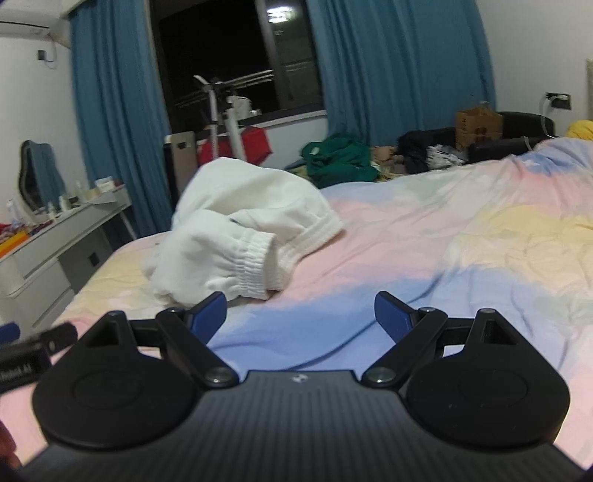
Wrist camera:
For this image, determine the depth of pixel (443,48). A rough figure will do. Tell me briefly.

Maybe 5 feet.

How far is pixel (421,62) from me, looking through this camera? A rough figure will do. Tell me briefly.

It's roughly 5 feet from the lens.

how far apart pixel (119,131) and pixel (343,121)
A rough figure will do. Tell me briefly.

Roughly 6 feet in a straight line.

